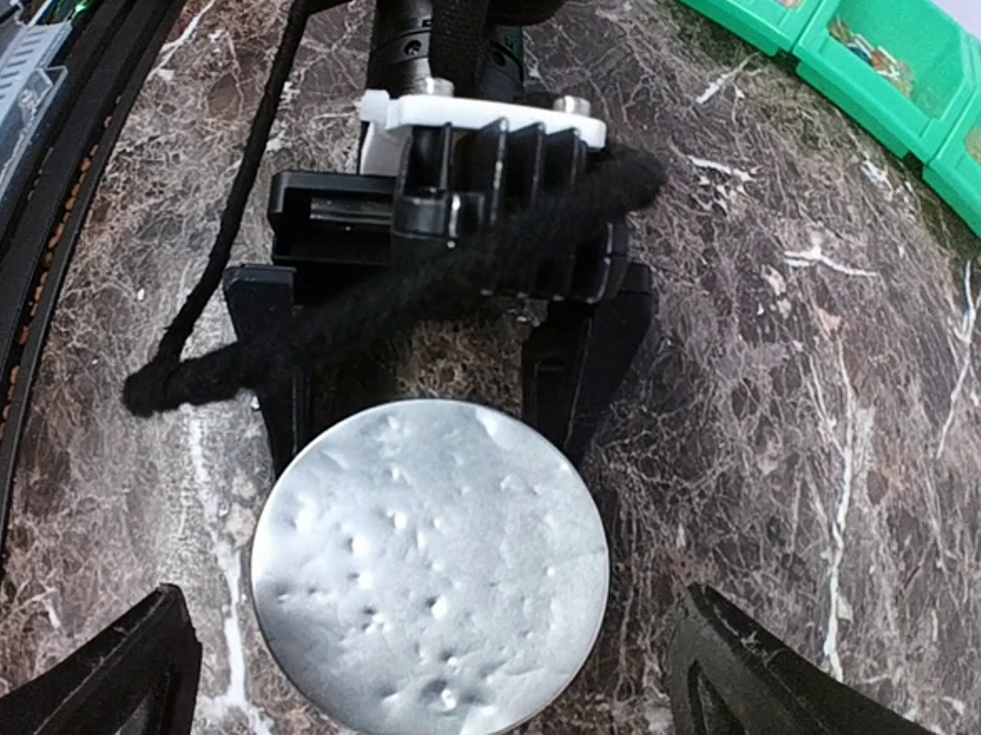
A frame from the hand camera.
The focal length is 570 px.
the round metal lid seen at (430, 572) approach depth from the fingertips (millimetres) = 23
